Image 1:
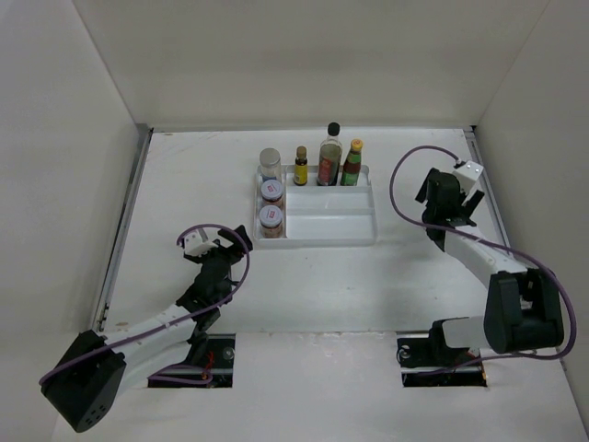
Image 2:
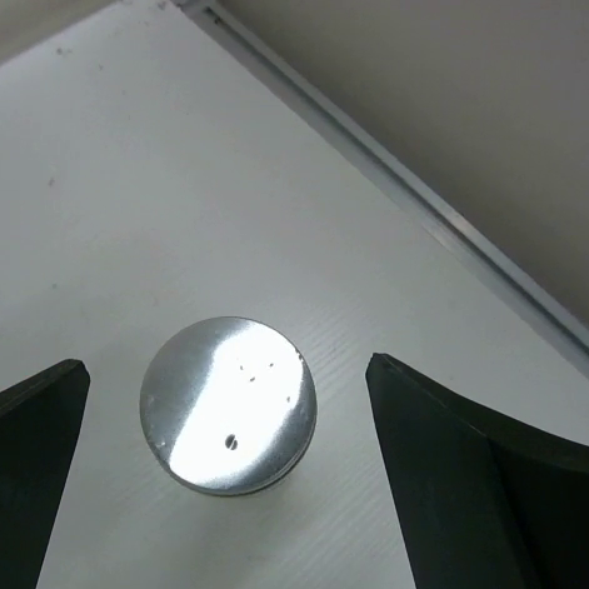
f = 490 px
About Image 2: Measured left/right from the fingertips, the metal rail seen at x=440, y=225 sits 15cm right.
